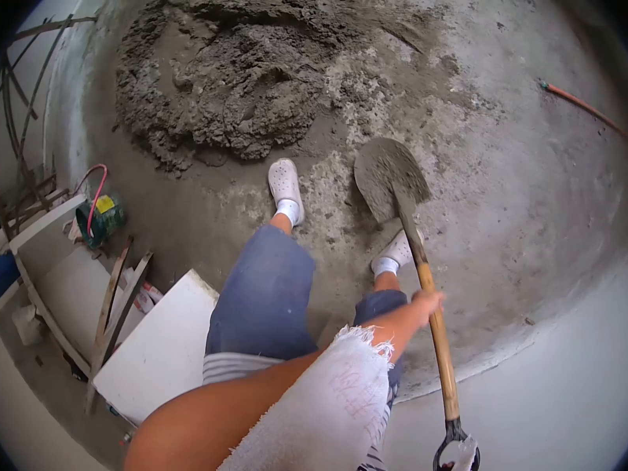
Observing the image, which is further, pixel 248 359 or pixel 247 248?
pixel 247 248

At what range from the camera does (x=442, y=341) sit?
0.46m

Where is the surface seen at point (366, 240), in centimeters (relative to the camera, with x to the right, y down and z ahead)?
(21.1, 2.0, 95.5)

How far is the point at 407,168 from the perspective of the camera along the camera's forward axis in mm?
713

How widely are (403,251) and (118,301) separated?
1667 mm

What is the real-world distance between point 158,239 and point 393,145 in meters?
1.49

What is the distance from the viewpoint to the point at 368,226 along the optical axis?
0.92m

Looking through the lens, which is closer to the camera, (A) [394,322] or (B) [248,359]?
(A) [394,322]

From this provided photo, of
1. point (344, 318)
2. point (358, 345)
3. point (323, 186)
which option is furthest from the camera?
point (344, 318)

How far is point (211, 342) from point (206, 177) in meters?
0.82

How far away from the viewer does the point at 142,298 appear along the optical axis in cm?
152.0

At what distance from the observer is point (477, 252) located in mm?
845

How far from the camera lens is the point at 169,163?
983mm

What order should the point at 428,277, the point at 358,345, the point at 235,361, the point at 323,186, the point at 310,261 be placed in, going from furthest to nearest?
the point at 323,186 > the point at 310,261 > the point at 428,277 > the point at 235,361 > the point at 358,345

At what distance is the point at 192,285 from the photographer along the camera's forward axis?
4.043 ft

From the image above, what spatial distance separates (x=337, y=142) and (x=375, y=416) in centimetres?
81.5

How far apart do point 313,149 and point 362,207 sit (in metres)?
0.28

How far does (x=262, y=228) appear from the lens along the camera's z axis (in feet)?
2.25

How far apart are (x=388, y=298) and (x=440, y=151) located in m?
0.53

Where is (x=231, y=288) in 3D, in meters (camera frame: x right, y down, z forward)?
(-0.172, 0.109, 0.472)

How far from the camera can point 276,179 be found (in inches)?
34.00

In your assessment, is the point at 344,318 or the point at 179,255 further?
the point at 179,255

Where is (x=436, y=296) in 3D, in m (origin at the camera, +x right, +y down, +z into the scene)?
(0.278, 0.135, 0.483)
